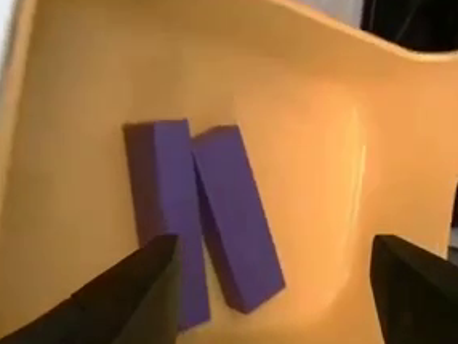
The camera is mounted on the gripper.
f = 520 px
Left/right direction to push the purple block at (237,236) to the yellow tray at (156,39): left.
In image terms, the vertical direction the yellow tray at (156,39) must move to reach the purple block at (237,236) is down.
